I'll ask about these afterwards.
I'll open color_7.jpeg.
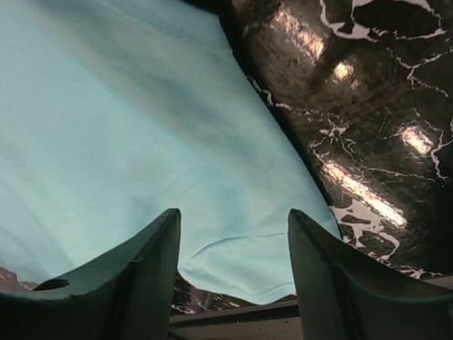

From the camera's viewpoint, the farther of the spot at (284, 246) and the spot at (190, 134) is the spot at (284, 246).
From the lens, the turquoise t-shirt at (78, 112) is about twenty centimetres away.
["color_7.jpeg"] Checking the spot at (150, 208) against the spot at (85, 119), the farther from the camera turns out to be the spot at (150, 208).
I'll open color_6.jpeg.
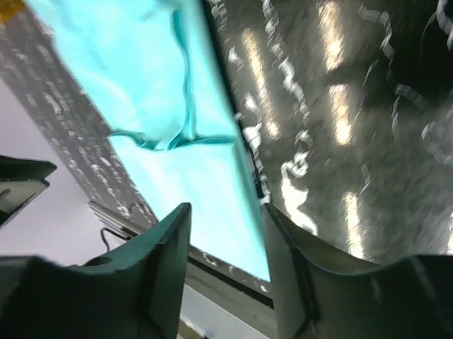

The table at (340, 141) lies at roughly seventeen centimetres from the camera.
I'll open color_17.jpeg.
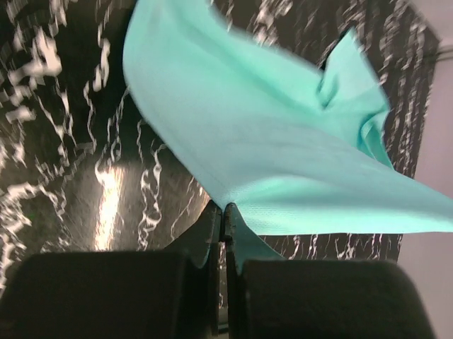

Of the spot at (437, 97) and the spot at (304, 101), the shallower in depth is the spot at (304, 101).
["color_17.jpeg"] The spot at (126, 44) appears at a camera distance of thirty-one centimetres.
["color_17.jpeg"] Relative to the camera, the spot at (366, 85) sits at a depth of fifty-seven centimetres.
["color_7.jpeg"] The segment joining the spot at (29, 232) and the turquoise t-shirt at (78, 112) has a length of twenty-five centimetres.
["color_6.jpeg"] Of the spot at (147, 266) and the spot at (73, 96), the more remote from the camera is the spot at (73, 96).
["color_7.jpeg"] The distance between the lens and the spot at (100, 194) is twenty-seven centimetres.
